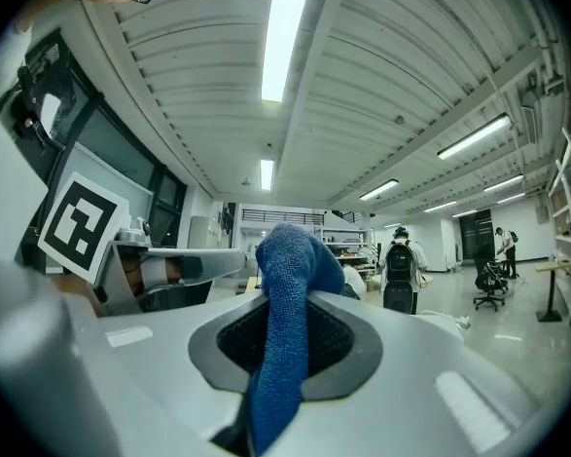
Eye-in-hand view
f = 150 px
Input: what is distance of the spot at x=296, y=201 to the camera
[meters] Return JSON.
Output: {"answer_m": 4.21}
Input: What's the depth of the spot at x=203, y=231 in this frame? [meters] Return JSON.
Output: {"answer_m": 2.76}
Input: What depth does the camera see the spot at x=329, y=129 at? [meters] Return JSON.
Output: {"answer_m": 1.63}
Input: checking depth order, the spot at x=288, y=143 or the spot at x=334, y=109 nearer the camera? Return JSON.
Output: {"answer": "spot at x=334, y=109"}
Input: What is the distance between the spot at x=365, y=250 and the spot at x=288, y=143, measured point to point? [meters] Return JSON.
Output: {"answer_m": 3.68}
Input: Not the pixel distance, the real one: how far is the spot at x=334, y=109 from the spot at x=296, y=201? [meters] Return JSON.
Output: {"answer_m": 2.96}
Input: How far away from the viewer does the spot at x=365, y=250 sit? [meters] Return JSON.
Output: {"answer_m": 3.97}
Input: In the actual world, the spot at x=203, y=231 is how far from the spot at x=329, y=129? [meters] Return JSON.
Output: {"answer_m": 2.86}
